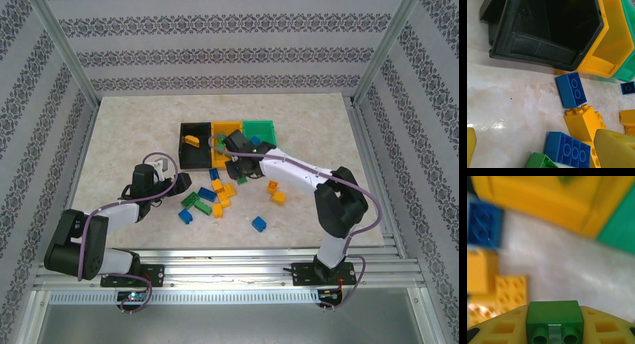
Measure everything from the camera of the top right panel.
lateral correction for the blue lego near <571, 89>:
Right.
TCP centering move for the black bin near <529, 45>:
0.6 cm to the left, then 4.8 cm up.
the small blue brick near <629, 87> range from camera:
36.7 cm.
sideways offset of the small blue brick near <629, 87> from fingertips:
25.6 cm to the right.
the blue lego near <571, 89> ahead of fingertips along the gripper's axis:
9.7 cm.
